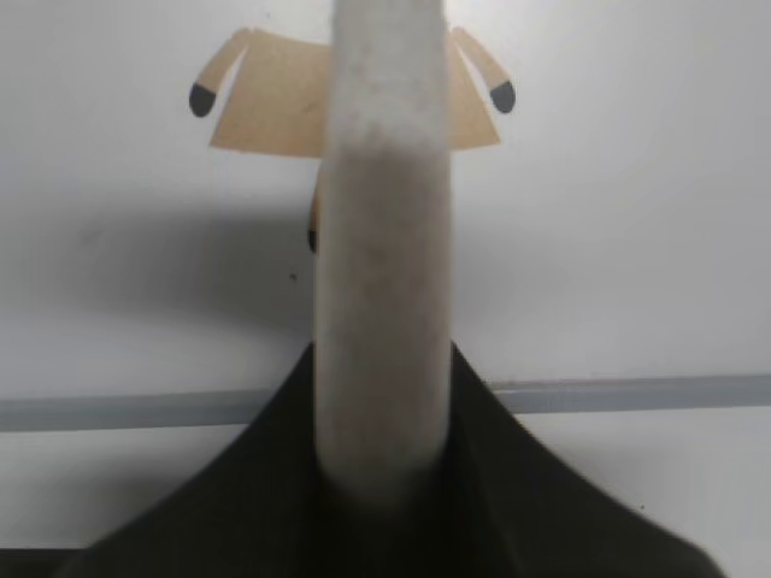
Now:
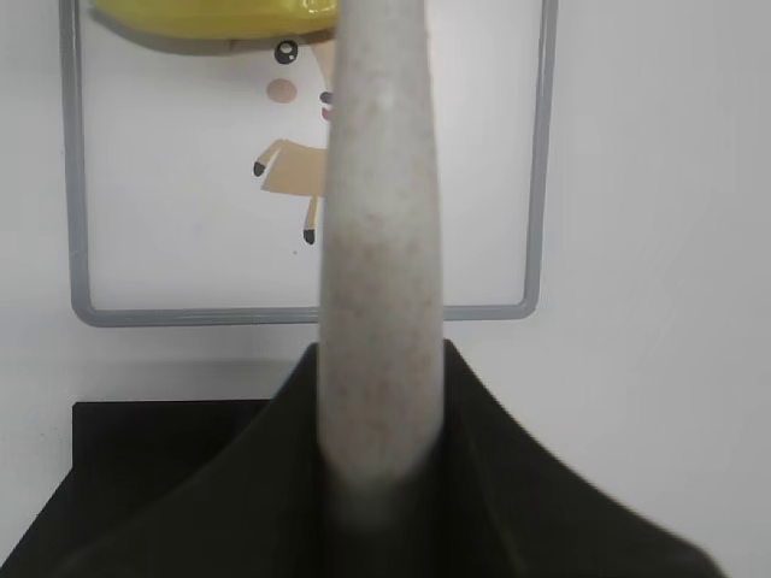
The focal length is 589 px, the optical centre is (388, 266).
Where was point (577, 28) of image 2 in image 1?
out of view
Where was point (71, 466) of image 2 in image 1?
out of view
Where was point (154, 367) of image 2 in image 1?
[45, 493]
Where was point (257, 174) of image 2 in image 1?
[199, 111]
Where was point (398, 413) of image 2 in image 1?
moved
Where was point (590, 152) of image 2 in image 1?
out of view
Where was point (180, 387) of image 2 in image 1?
[94, 527]
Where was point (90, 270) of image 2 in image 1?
out of view
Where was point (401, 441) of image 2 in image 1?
moved
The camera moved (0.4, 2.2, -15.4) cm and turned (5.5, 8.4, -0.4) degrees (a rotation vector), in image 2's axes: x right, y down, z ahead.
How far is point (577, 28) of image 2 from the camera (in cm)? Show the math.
Same point in image 1: out of view, so can't triangulate
Estimated depth ≈ 28.8 cm
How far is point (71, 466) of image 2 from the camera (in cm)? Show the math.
Same point in image 1: out of view, so can't triangulate
Estimated depth ≈ 28.5 cm
